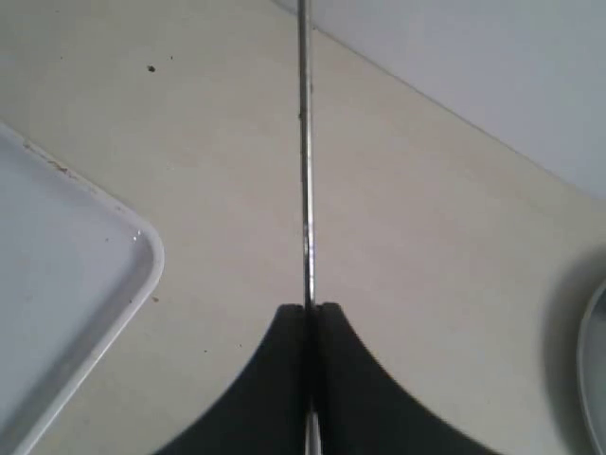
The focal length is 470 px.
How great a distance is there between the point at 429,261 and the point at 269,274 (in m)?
0.12

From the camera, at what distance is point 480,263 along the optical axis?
34.2cm

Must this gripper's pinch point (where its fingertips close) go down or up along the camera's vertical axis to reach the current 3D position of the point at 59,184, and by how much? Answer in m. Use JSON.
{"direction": "up", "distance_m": 0.049}

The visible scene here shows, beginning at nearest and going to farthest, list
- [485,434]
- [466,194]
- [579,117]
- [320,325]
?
[320,325] → [485,434] → [579,117] → [466,194]

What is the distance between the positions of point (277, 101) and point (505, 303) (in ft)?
0.72

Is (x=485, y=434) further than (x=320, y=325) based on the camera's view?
Yes

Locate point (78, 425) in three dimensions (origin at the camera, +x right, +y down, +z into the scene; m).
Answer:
(-0.119, 0.116, 0.253)

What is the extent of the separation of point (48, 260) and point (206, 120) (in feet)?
0.44

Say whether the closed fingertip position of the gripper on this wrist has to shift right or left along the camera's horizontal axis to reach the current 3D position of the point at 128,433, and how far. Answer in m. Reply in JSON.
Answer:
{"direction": "left", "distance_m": 0.096}

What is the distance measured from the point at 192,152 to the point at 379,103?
0.500ft

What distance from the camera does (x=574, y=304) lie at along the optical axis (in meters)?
0.35

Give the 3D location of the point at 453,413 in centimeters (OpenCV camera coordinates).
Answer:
(9.7, 13.1, 30.1)

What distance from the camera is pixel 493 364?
12.52 inches

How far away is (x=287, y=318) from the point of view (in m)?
0.11

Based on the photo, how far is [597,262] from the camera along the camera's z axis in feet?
1.19

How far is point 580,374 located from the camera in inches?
12.50

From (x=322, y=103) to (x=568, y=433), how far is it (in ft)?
0.94

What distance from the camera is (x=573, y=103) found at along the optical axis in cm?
31.8

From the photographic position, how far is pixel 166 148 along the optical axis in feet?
1.04

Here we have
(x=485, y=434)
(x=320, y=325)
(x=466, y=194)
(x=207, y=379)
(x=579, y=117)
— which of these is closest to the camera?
(x=320, y=325)

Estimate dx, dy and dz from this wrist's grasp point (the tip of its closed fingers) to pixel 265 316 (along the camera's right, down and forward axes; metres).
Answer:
(-0.024, 0.034, 0.175)

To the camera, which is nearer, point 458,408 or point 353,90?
point 458,408

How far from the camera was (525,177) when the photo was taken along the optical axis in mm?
378

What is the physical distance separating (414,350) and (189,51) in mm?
265

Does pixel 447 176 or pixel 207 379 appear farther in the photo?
pixel 447 176

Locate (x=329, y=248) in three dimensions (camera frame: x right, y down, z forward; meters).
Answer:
(0.020, 0.027, 0.320)

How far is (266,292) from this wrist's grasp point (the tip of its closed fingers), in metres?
0.18
